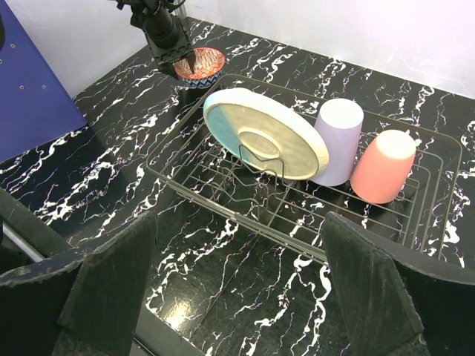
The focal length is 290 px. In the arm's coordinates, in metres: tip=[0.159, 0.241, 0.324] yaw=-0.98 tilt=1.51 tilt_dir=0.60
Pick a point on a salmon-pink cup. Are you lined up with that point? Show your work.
Salmon-pink cup: at (384, 165)
Going straight down, the gripper lands at: (263, 328)
Gap right in the image ≈ 0.183 m
Gap up in the image ≈ 0.183 m
Image right, in the arm's axes = (cos(yaw), sin(yaw)) = (cos(-0.98), sin(-0.98)) = (0.557, -0.830)
Image up, in the arm's axes = (-sin(yaw), cos(yaw)) = (0.830, 0.557)
Move = gap right * image right + gap up * image up = 0.183 * (0.557, -0.830) + 0.183 * (0.830, 0.557) = (0.254, -0.050) m
Target = tip + move = (0.159, 0.241) + (0.254, -0.050) = (0.413, 0.191) m
Distance to move = sqrt(0.254^2 + (-0.050)^2) = 0.259 m
Lined up (within 0.02 m)? 0.259 >= 0.02, so no
